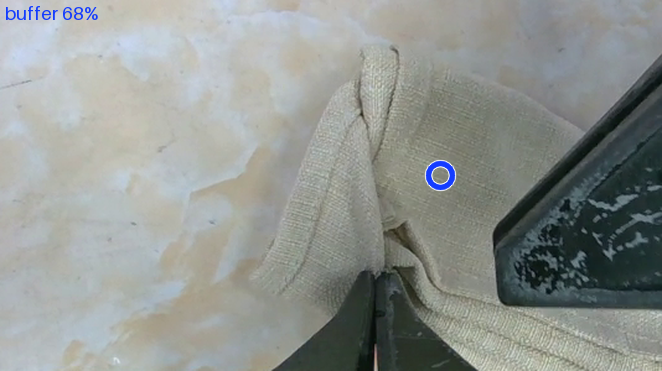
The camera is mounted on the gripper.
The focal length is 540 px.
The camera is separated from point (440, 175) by 166 mm.
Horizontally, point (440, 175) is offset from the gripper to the right.
